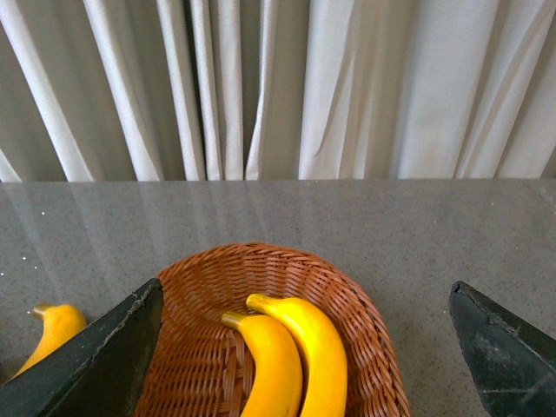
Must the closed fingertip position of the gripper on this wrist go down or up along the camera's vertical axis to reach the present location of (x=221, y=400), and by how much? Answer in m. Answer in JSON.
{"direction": "down", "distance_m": 0.132}

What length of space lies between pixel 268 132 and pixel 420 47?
10.33 inches

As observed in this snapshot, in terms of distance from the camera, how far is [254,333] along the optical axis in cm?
30.7

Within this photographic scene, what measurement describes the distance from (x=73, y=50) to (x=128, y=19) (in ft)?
0.374

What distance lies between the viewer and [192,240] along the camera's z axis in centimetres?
49.3

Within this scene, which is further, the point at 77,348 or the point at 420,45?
the point at 420,45

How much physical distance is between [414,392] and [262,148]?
1.374 ft

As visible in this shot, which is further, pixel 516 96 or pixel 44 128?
pixel 44 128

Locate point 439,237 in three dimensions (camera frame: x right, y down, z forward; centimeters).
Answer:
(22.5, 3.5, 48.2)

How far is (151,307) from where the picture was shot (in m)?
0.090

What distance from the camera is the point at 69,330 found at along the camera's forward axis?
32.4 cm

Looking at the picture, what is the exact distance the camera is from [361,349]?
11.09 inches

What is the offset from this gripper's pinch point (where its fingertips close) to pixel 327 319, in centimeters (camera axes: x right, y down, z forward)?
(3.6, 7.3, 20.9)

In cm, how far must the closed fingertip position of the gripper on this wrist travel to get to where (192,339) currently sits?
27.2

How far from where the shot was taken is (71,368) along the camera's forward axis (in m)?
0.064

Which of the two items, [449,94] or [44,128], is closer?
[449,94]

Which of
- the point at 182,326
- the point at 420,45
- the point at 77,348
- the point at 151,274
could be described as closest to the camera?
the point at 77,348

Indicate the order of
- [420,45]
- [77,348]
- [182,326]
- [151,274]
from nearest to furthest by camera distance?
[77,348]
[182,326]
[151,274]
[420,45]

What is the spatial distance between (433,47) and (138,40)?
17.35 inches

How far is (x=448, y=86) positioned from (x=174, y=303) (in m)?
0.490

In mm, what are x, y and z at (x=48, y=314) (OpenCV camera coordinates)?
(-233, 104, 348)

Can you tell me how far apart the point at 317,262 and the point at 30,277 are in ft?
1.200

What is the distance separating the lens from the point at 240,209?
55.5 cm

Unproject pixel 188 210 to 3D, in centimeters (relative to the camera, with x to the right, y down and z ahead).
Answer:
(-14.3, -0.3, 55.6)

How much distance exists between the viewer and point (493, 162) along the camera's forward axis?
594mm

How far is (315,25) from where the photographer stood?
47.2 centimetres

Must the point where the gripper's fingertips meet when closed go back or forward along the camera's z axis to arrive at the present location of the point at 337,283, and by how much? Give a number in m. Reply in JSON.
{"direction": "forward", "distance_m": 0.228}
